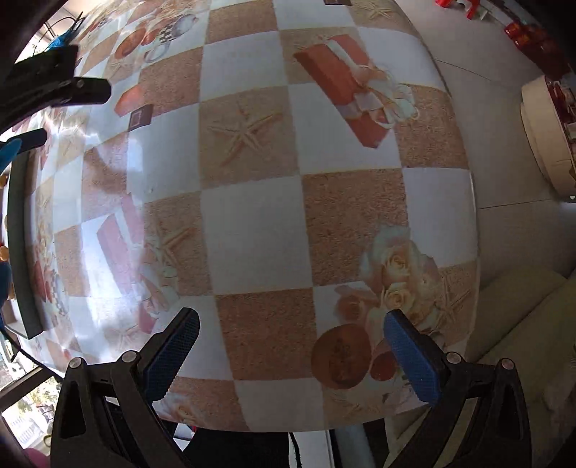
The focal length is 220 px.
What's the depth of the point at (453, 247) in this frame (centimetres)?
13.9
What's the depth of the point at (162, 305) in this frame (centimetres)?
14.7
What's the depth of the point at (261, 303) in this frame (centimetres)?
14.5
